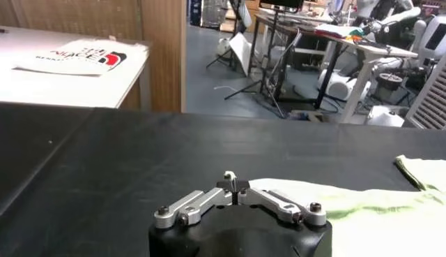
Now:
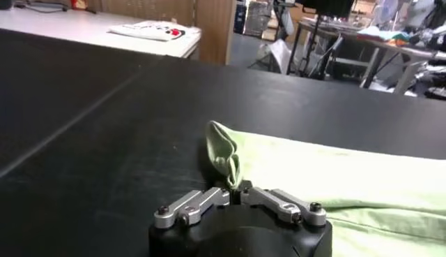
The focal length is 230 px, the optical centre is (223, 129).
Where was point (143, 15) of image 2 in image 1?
[74, 27]
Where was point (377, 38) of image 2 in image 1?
[335, 34]
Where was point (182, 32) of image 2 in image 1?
[123, 56]
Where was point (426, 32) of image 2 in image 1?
[375, 23]
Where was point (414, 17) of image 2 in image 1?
[364, 9]
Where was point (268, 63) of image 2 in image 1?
[229, 58]
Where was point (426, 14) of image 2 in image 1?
[374, 5]
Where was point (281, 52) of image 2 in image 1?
[241, 47]
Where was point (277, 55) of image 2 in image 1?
[238, 51]
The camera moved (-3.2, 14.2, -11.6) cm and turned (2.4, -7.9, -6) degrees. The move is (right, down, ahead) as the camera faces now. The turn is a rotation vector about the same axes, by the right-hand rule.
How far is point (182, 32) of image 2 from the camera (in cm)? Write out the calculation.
Same point in image 1: (123, 56)
Lens distortion: small
Without the rotation = (123, 56) rotated by (-2.4, 7.9, 6) degrees = (167, 62)
Parallax in y = 62 - 32 = 30 px
Pixels from centre = 62 - 129 = -67 px
Depth = (focal length * move down - pixels from centre * move ahead) / parallax = (230 * 14.2 - (-67) * (-11.6)) / 30 = (3266 - 777.2) / 30 = 2488.8 / 30 = 83.0 cm
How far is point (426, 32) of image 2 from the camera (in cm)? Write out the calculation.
Same point in image 1: (375, 23)
Lens distortion: small
Without the rotation = (375, 23) rotated by (-2.4, 7.9, 6) degrees = (433, 43)
Parallax in y = 43 - 32 = 11 px
Pixels from centre = 43 - 129 = -86 px
Depth = (focal length * move down - pixels from centre * move ahead) / parallax = (230 * 14.2 - (-86) * (-11.6)) / 11 = (3266 - 997.6) / 11 = 2268.4 / 11 = 206.2 cm
